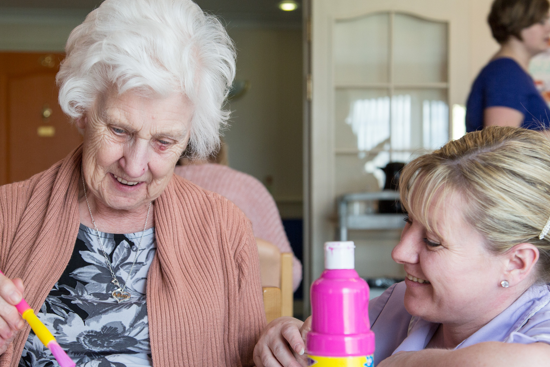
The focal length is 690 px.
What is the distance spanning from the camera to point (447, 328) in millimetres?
1110

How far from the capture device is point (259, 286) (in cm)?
140

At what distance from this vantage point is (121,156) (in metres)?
1.26

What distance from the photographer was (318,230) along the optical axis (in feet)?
14.9

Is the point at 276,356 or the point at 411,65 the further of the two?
the point at 411,65

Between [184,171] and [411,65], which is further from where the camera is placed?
[411,65]

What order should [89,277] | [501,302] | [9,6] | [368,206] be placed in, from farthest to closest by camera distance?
[9,6] > [368,206] > [89,277] > [501,302]

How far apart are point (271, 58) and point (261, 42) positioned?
18cm

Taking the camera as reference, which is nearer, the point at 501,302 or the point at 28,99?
the point at 501,302

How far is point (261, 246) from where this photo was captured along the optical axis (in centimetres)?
206

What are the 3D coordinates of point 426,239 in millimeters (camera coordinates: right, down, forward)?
(223, 82, 1029)

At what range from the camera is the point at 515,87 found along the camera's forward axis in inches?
100

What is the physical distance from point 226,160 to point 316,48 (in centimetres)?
164

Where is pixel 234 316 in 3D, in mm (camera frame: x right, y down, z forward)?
(-79, 260, 1344)

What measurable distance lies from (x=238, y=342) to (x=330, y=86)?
3.34 m

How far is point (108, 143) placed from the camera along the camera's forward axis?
1260 mm

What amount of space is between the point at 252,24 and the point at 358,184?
9.29ft

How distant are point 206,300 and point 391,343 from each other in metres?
0.36

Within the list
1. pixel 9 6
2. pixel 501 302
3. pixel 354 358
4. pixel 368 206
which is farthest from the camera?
pixel 9 6

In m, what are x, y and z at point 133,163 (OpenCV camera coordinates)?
(-0.26, -0.04, 1.25)

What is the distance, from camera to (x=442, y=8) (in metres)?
4.54

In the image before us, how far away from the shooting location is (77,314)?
1.26m

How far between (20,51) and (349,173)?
12.2 feet
